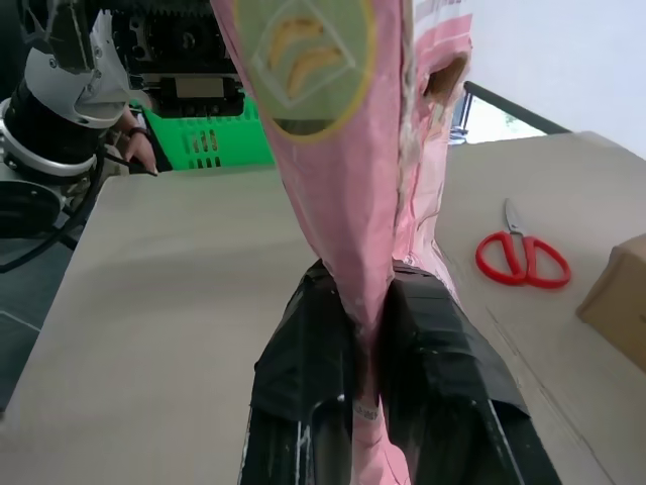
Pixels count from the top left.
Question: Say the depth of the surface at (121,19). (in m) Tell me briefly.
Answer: The surface at (121,19) has a depth from the camera of 0.13 m.

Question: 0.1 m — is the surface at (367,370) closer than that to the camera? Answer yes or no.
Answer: Yes

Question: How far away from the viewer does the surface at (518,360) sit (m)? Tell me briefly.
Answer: From where the picture was taken, the surface at (518,360) is about 0.30 m away.

